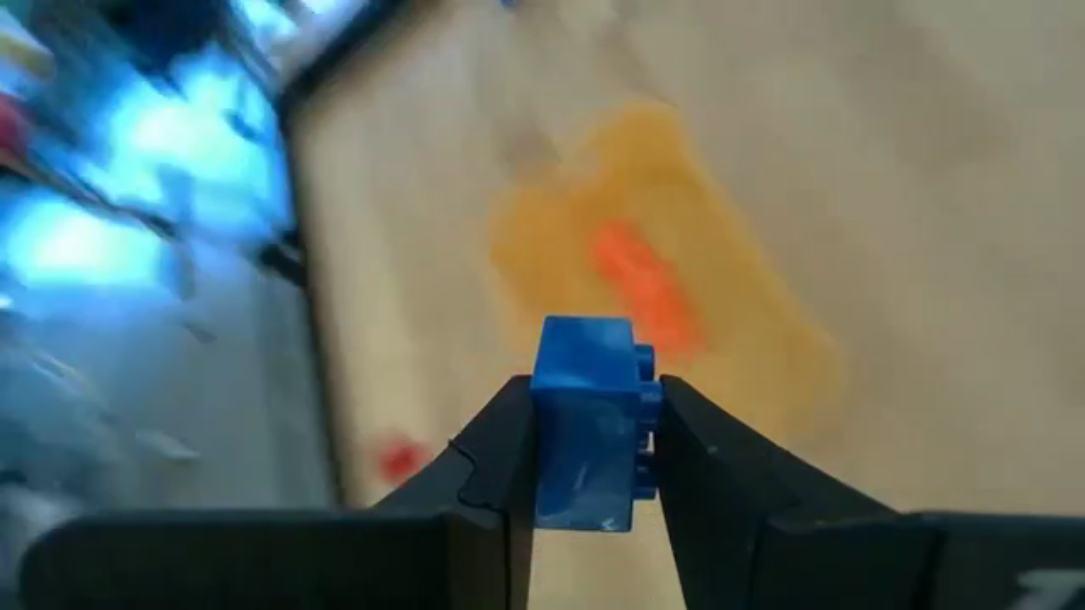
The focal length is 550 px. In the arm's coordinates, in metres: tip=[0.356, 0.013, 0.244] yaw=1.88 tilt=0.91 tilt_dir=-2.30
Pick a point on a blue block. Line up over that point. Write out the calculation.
Blue block: pixel (590, 422)
Spot straight below the gripper: (598, 405)
Error right in the image ≈ 0.005 m
Error up in the image ≈ -0.006 m
Image right, in the arm's axes = (cos(yaw), sin(yaw)) = (cos(1.88), sin(1.88)) = (-0.304, 0.953)
Image up, in the arm's axes = (-sin(yaw), cos(yaw)) = (-0.953, -0.304)
Move = error right * image right + error up * image up = 0.005 * (-0.304, 0.953) + (-0.006) * (-0.953, -0.304) = (0.004, 0.007) m
Target = tip + move = (0.356, 0.013) + (0.004, 0.007) = (0.360, 0.020) m
Length of the move = sqrt(0.004^2 + 0.007^2) = 0.008 m
Lined up before the move (within 0.02 m)? 0.008 < 0.02, so yes
